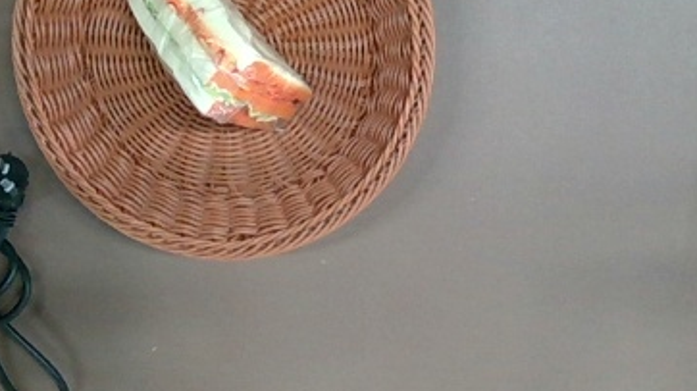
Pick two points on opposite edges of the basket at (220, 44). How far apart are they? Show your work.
Real span ≈ 29.1 cm
Endpoints: (14, 44), (432, 44)
Span in the image = 432 - 14 = 418 px
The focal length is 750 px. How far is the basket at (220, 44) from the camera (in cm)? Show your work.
Depth = focal length · real span / span in the image = 750 · 29.1 / 418 = 52.2 cm
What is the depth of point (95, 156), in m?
0.554
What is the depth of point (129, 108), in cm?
56.9
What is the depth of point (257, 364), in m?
0.625
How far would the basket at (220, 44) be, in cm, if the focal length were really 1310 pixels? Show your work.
Depth = focal length · real span / span in the image = 1310 · 29.1 / 418 = 91.2 cm
